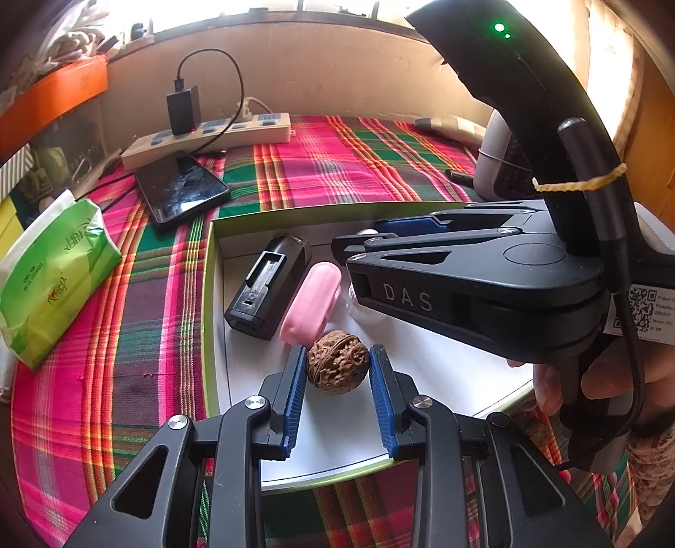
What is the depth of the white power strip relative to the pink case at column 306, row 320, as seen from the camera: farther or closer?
farther

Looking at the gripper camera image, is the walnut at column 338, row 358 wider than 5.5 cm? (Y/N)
N

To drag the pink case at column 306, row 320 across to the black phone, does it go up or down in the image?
up

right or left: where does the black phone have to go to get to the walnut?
right

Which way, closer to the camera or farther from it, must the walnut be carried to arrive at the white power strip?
farther

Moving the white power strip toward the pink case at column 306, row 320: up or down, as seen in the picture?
down

